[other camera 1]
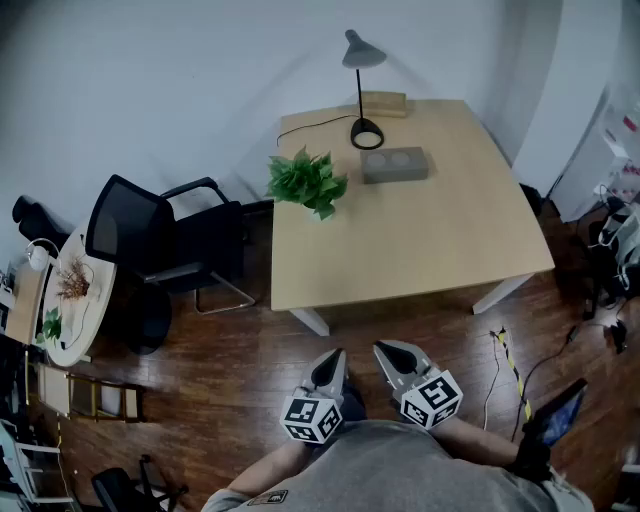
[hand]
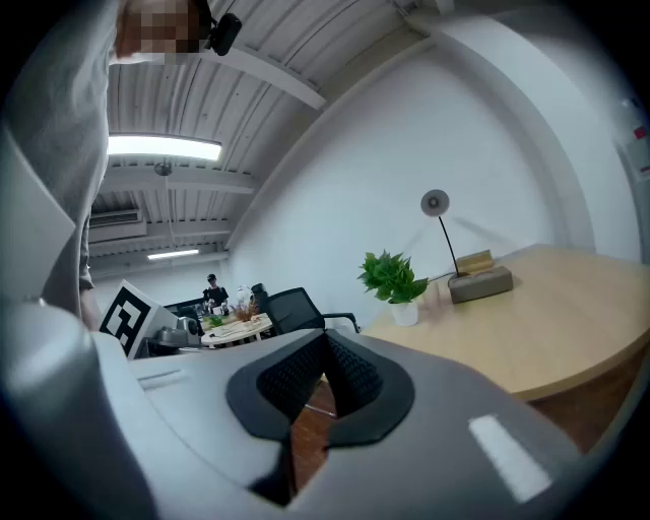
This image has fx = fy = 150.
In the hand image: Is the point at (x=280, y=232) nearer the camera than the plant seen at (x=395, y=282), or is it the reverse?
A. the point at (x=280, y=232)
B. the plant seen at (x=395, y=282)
B.
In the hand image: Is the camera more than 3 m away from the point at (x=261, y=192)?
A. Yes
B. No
B.
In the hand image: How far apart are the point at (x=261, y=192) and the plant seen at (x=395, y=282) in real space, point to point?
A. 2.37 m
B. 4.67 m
A.
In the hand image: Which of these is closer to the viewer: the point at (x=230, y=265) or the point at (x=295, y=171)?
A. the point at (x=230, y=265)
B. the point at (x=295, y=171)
B.
